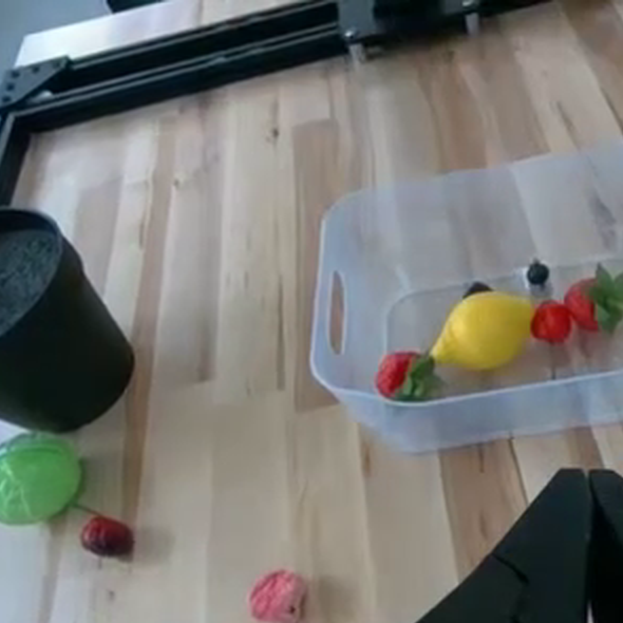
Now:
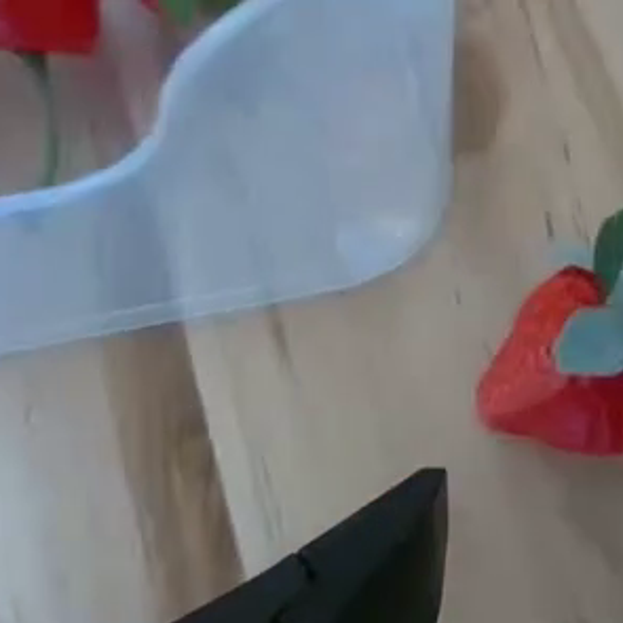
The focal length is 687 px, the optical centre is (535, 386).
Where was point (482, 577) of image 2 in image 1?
out of view
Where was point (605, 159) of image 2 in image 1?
out of view
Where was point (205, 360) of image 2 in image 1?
[599, 437]
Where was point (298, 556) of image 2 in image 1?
on the gripper
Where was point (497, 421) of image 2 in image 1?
out of view
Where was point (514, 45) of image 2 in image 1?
out of view
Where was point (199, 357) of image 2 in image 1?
[597, 436]
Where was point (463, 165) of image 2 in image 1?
out of view
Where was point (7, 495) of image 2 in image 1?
[534, 477]
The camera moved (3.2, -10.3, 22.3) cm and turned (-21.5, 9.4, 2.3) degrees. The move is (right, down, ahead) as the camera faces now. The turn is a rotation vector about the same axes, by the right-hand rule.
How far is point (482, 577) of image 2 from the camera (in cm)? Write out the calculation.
Same point in image 1: out of view, so can't triangulate
Estimated depth ≈ 11.6 cm
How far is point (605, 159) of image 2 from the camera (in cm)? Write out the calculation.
Same point in image 1: out of view, so can't triangulate
Estimated depth ≈ 13.0 cm
